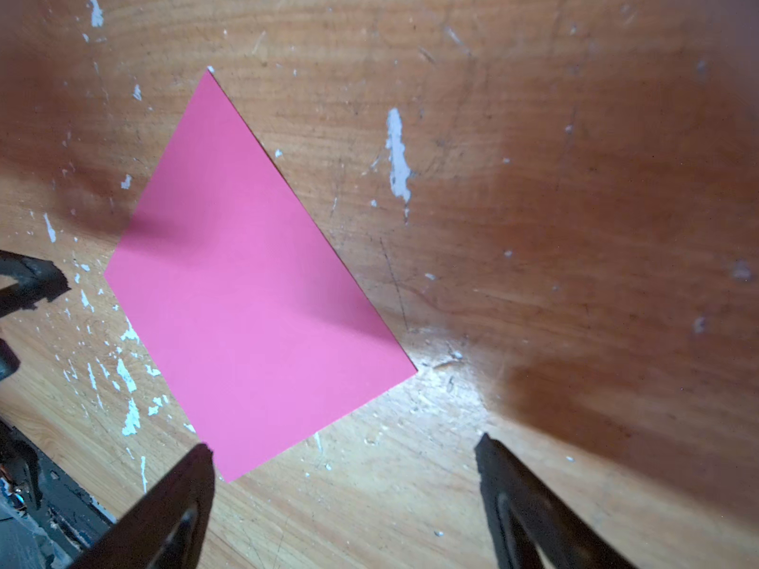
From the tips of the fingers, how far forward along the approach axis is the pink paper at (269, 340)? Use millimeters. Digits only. 60
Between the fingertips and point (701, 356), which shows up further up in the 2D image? point (701, 356)
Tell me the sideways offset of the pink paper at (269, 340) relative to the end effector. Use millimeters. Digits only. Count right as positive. -38
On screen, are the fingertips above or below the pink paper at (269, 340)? below
